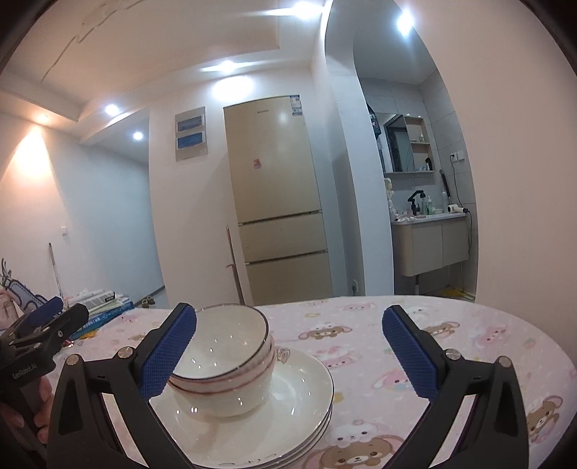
which is nearer, the spot at pixel (270, 345) or the desk at (451, 342)
the spot at pixel (270, 345)

which is nearer, the spot at pixel (273, 107) or the spot at pixel (448, 177)
the spot at pixel (273, 107)

Check which of the spot at pixel (97, 234) and the spot at pixel (272, 88) is farther from the camera.
the spot at pixel (97, 234)

I need to know: is the spot at pixel (447, 191) over 300 cm from the camera?
no

